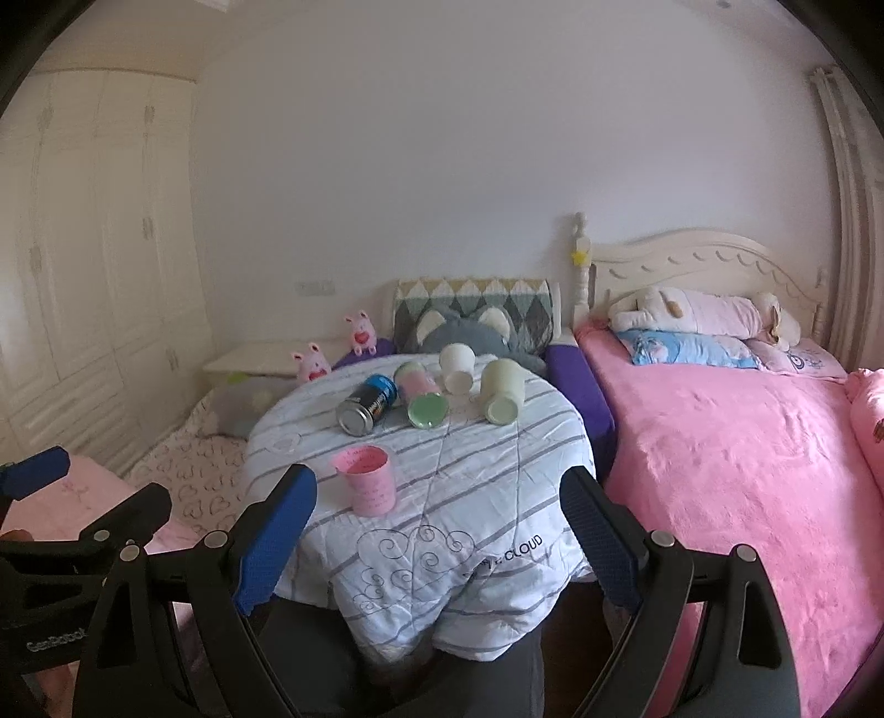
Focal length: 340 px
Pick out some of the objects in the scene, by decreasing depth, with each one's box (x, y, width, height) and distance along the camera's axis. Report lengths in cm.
1. pink rabbit toy: [344, 310, 33, 46]; 126.7 cm
2. gray plush toy: [406, 307, 140, 70]; 124.3 cm
3. blue pillow: [617, 329, 143, 40]; 105.6 cm
4. pink rabbit toy: [291, 342, 41, 42]; 95.2 cm
5. white cup: [439, 344, 37, 51]; 63.3 cm
6. pale green cup: [480, 358, 45, 67]; 50.5 cm
7. black blue can: [336, 374, 61, 63]; 49.8 cm
8. pink cup: [332, 445, 64, 72]; 39.5 cm

